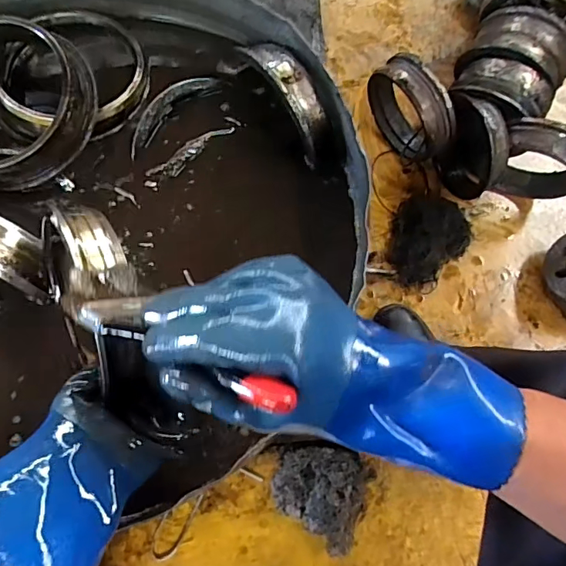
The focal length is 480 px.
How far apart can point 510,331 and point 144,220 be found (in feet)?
2.250

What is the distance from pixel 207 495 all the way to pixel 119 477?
46.3cm

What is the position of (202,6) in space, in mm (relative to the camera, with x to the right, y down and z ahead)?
(-90, -309, 539)

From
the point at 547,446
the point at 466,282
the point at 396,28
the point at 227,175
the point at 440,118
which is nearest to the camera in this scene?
the point at 547,446

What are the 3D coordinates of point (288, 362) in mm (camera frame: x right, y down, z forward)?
(3, 42, 251)

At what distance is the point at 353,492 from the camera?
2.420 ft

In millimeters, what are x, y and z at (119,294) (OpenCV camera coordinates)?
(-122, 8, 360)

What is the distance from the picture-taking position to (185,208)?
0.520 m

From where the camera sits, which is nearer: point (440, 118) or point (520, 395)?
point (520, 395)

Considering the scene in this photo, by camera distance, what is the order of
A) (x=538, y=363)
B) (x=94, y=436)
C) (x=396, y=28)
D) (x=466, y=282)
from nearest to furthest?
(x=94, y=436), (x=538, y=363), (x=466, y=282), (x=396, y=28)

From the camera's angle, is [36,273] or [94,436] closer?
[94,436]

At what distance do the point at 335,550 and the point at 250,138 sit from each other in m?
0.603

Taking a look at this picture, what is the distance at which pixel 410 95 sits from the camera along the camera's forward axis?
2.578 feet

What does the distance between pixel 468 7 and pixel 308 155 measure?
2.436 feet

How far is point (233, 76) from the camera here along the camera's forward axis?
56.5 cm

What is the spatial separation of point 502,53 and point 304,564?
0.899 m

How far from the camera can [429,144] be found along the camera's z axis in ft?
2.697

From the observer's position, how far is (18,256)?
48.9cm

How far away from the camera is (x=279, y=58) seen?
0.500 m

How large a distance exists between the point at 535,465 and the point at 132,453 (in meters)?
0.282

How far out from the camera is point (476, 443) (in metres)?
0.272

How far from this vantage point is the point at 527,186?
37.00 inches

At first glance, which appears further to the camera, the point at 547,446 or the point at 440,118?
the point at 440,118
